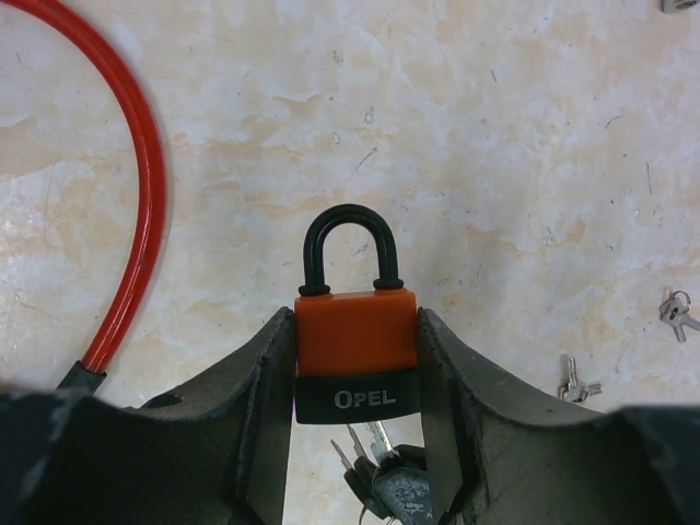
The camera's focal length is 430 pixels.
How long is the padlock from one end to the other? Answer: 2.8in
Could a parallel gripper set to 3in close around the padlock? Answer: yep
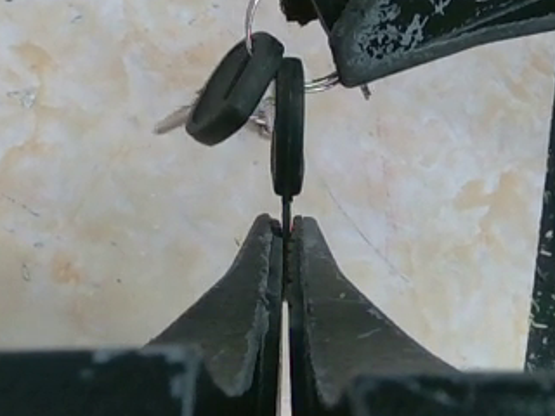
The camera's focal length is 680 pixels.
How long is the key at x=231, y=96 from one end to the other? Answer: 1.0in
